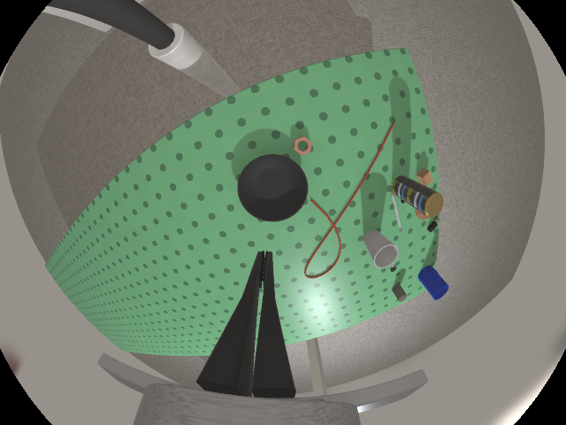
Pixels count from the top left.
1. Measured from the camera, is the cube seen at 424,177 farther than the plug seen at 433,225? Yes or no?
no
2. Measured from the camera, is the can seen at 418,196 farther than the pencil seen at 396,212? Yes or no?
no
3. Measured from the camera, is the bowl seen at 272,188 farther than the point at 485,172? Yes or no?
no
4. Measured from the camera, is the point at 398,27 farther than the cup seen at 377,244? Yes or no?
yes
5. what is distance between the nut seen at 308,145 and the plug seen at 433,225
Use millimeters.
436
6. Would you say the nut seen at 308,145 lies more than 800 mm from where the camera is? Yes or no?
no
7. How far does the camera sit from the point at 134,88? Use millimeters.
840
